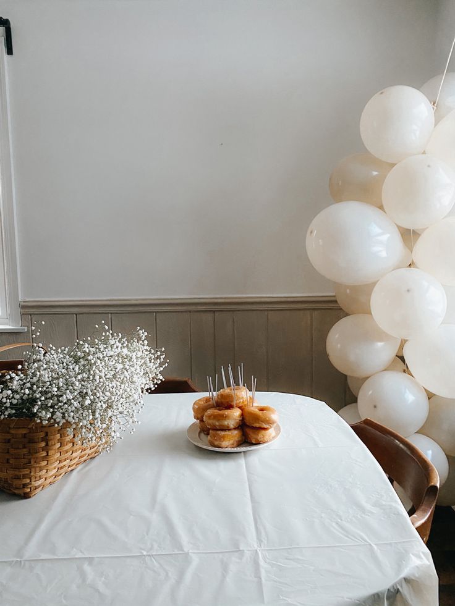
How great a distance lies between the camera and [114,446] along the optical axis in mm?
1337

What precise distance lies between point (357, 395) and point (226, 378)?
2.35ft

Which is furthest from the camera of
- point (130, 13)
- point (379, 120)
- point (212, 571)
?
point (130, 13)

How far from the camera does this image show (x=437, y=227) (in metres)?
1.83

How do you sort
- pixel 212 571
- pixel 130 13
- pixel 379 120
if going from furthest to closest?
pixel 130 13 → pixel 379 120 → pixel 212 571

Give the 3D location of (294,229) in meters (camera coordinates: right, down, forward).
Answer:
(0.34, -0.37, 2.56)

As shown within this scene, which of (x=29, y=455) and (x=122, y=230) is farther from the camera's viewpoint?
(x=122, y=230)

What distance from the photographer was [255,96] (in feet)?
8.13

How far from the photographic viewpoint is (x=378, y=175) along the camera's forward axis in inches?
78.9

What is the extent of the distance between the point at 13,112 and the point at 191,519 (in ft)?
7.33

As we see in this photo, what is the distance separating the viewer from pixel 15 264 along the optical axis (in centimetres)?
256

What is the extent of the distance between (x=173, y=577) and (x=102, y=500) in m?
0.29

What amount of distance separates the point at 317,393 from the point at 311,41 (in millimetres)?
1744

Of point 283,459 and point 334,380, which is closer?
point 283,459

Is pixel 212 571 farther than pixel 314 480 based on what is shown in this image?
No

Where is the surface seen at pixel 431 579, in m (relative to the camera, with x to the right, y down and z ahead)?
(0.34, 0.46, 0.84)

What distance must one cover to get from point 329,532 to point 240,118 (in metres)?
2.04

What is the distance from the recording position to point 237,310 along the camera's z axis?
2588mm

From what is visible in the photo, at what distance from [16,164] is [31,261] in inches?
18.9

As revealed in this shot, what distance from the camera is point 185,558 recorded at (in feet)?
2.88

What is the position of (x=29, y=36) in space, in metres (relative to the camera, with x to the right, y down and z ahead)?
(-0.94, -1.27, 2.43)

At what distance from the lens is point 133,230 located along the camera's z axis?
8.37ft

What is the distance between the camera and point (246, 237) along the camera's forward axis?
2.56 metres
